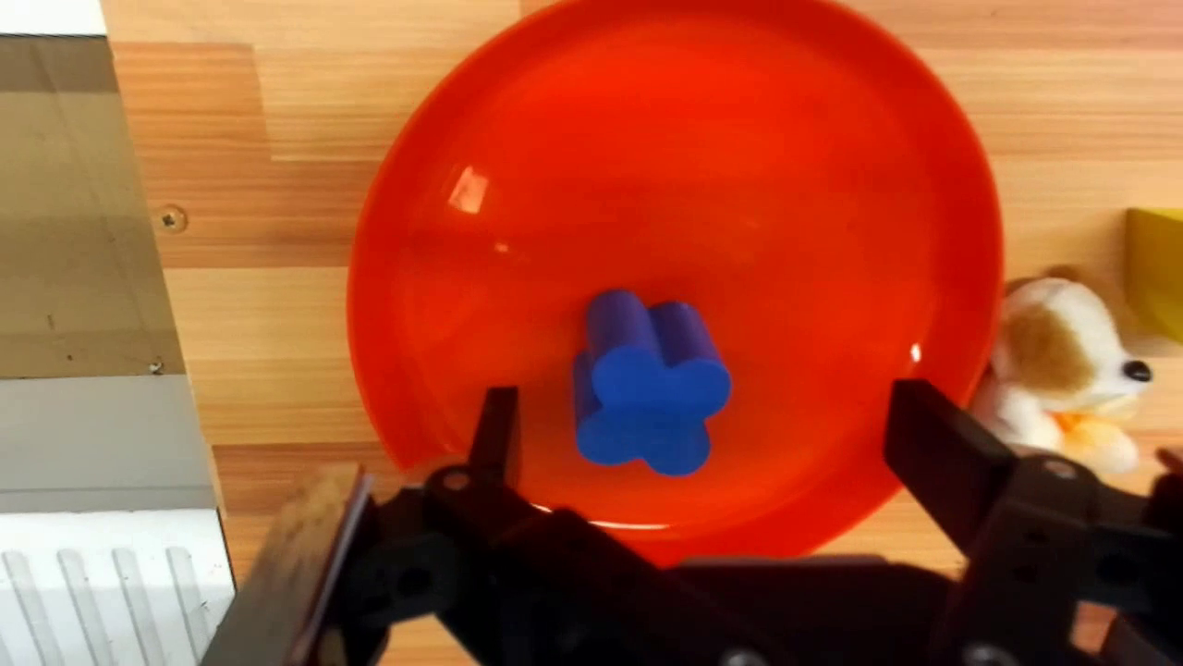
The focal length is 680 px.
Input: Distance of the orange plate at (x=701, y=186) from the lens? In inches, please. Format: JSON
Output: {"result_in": 8.3}
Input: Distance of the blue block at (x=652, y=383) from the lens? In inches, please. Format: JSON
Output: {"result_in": 7.7}
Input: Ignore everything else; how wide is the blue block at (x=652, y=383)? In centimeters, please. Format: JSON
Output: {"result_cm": 4.9}
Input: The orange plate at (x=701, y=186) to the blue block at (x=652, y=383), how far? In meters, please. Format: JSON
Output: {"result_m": 0.064}
